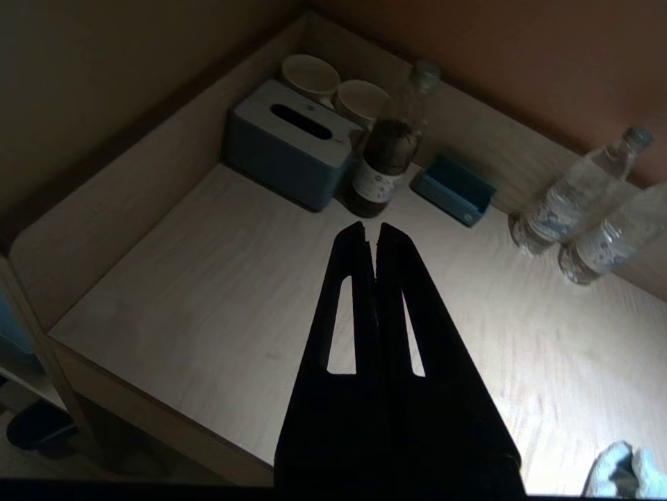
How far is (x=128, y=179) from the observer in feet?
1.442

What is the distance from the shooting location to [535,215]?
2.217 ft

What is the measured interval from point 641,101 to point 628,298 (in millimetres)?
315

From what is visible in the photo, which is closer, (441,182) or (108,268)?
(108,268)

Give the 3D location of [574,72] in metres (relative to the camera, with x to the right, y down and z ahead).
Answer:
(0.308, -0.227, 0.576)

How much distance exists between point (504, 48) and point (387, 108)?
19.4 cm

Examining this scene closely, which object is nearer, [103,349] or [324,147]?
[103,349]

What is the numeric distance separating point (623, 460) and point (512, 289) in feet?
0.813

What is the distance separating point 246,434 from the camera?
0.443 metres

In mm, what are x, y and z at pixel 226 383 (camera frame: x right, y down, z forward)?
(-112, 138, 466)

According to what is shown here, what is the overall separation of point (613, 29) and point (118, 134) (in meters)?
0.560

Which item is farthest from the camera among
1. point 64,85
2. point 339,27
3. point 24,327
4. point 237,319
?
point 339,27

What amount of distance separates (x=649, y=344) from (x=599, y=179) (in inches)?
10.95

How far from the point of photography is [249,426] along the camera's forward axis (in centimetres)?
44.9

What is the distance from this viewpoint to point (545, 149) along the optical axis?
64.1cm

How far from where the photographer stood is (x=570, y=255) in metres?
0.698

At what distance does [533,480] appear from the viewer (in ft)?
1.640

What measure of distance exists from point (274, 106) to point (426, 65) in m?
0.211

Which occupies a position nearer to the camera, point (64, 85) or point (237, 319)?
point (64, 85)

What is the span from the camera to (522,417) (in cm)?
54.1

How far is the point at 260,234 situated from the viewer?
1.918ft

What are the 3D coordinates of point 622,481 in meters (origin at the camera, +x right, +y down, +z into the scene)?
(0.342, 0.273, 0.527)

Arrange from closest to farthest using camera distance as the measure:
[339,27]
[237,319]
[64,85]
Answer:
[64,85] → [237,319] → [339,27]
